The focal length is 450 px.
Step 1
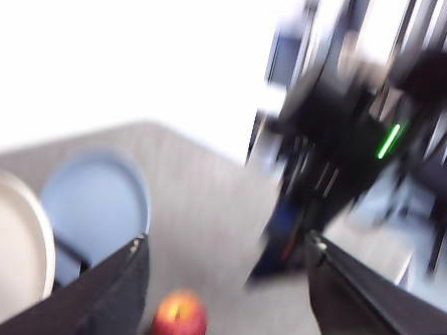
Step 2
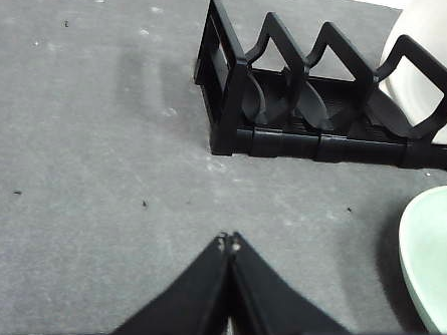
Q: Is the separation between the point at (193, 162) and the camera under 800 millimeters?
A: Yes.
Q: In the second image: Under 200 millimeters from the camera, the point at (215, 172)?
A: No.
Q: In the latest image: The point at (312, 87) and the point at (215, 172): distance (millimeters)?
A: Approximately 173 millimeters.
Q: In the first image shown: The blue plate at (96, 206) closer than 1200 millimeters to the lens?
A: Yes.
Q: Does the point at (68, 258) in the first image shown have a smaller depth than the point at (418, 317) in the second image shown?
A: No.
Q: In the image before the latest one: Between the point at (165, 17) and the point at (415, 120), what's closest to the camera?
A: The point at (415, 120).
